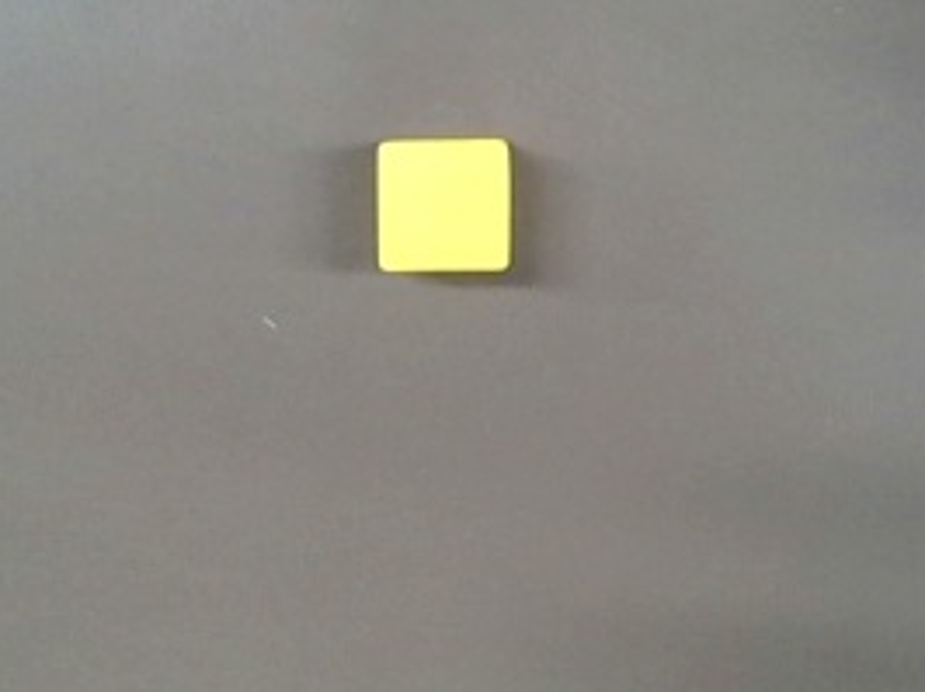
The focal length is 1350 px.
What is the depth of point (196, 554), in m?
0.58
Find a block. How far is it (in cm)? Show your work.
Pixel: (443, 186)
Edges: (377, 206), (509, 206)
Size in pixels = 509 − 377 = 132 px
True size ≈ 5.0 cm
Distance = focal length × true size / size in pixels = 1350 × 5.0 / 132 = 51.1 cm
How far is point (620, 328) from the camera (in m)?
0.56
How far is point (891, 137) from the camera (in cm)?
53.9
